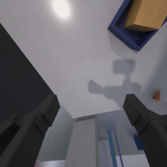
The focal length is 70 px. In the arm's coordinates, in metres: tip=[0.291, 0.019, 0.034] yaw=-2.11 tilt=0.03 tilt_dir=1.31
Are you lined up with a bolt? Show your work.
Bolt: pixel (156, 96)
Spot straight below the gripper: (92, 69)
Gap right in the image ≈ 0.213 m
Gap up in the image ≈ -0.091 m
Image right, in the arm's axes = (cos(yaw), sin(yaw)) = (cos(-2.11), sin(-2.11)) = (-0.513, -0.858)
Image up, in the arm's axes = (-sin(yaw), cos(yaw)) = (0.858, -0.513)
Move = gap right × image right + gap up × image up = 0.213 × (-0.513, -0.858) + (-0.091) × (0.858, -0.513) = (-0.187, -0.136) m
Target = tip + move = (0.291, 0.019) + (-0.187, -0.136) = (0.104, -0.117) m
Length of the move = √((-0.187)² + (-0.136)²) = 0.231 m
Lined up (within 0.02 m)? 0.231 ≥ 0.02, so no
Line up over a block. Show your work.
Block: pixel (149, 10)
Spot straight below the gripper: (92, 69)
Gap right in the image ≈ 0.086 m
Gap up in the image ≈ 0.110 m
Image right, in the arm's axes = (cos(yaw), sin(yaw)) = (cos(-2.11), sin(-2.11)) = (-0.513, -0.858)
Image up, in the arm's axes = (-sin(yaw), cos(yaw)) = (0.858, -0.513)
Move = gap right × image right + gap up × image up = 0.086 × (-0.513, -0.858) + 0.110 × (0.858, -0.513) = (0.050, -0.130) m
Target = tip + move = (0.291, 0.019) + (0.050, -0.130) = (0.341, -0.111) m
Length of the move = √(0.050² + (-0.130)²) = 0.139 m
Lined up before moving (within 0.02 m)? 0.139 ≥ 0.02, so no
